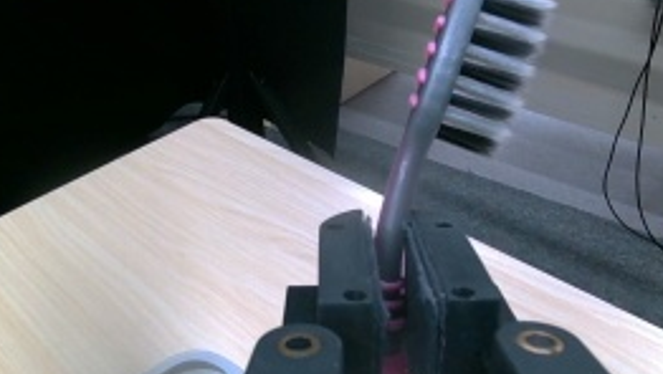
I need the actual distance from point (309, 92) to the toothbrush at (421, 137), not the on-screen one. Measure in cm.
~146.2 cm
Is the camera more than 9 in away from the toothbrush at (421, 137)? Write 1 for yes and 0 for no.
0
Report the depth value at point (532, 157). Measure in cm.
About 172.6 cm from the camera.
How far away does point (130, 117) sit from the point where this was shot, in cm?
The depth is 129.1 cm.
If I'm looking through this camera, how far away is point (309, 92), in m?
Its depth is about 1.536 m.
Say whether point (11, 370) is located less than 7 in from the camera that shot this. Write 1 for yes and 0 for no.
0
